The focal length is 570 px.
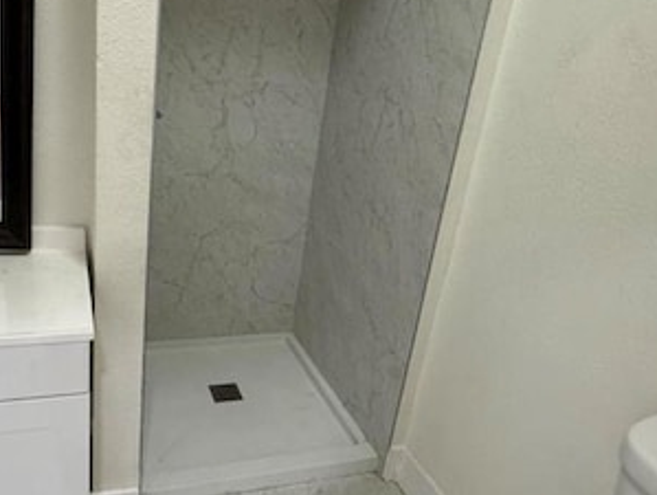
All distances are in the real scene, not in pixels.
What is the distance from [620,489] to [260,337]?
172cm

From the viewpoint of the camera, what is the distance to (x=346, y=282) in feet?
7.04

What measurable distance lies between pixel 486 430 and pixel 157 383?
1233mm

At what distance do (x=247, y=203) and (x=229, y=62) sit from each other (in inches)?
21.8

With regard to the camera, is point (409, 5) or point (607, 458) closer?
point (607, 458)

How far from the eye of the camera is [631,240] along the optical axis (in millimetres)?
1179

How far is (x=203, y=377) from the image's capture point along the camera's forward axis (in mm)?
2258

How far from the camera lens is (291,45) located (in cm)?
213

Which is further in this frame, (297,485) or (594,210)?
(297,485)

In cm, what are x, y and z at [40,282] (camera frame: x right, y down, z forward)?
(-65, 8, 121)

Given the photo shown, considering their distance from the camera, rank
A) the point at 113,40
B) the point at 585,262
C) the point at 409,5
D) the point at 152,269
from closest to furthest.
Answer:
1. the point at 113,40
2. the point at 585,262
3. the point at 409,5
4. the point at 152,269

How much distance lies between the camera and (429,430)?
1777 mm

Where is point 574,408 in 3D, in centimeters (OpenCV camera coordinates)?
(51, 34, 130)

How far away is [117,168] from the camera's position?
3.85 feet

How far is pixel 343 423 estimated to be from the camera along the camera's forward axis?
2.10 metres

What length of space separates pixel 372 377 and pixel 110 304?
97 centimetres

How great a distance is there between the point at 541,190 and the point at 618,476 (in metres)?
0.60

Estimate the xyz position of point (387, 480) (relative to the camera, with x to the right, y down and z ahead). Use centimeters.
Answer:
(18, 76, 192)

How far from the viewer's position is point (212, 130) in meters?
2.14

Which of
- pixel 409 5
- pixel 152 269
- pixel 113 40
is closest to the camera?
pixel 113 40

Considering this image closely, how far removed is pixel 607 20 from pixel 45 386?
4.34 feet

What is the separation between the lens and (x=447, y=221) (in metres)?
1.61
